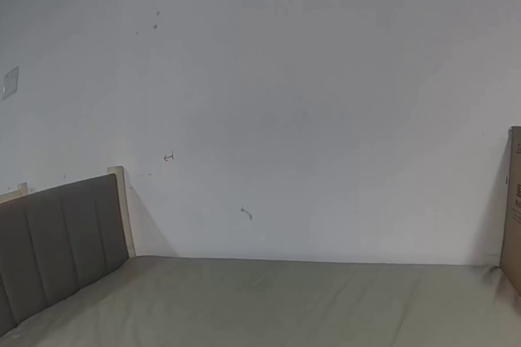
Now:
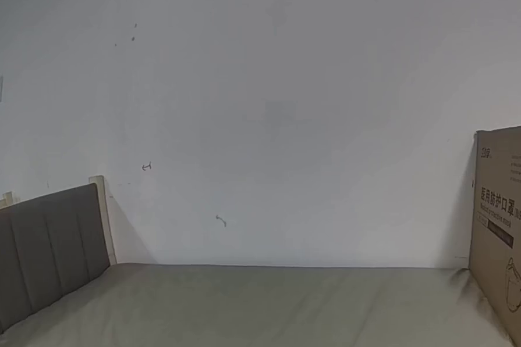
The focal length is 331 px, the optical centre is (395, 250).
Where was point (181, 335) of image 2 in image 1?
[208, 332]
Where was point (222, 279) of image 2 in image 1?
[248, 274]
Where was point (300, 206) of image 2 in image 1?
[329, 199]
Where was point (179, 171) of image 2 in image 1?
[202, 162]
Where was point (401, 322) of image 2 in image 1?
[438, 321]
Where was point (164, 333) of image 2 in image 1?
[189, 329]
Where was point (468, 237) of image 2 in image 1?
[500, 235]
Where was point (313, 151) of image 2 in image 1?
[344, 143]
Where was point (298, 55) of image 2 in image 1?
[329, 45]
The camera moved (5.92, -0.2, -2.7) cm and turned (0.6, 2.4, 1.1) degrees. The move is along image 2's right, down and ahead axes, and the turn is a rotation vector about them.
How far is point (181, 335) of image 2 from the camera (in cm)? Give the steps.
Match in image 1: (208, 332)
Lens distortion: too large to triangulate
Estimated depth ~ 66.9 cm
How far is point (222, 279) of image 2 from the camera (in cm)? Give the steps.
Match in image 1: (248, 274)
Lens distortion: too large to triangulate
Estimated depth ~ 100.2 cm
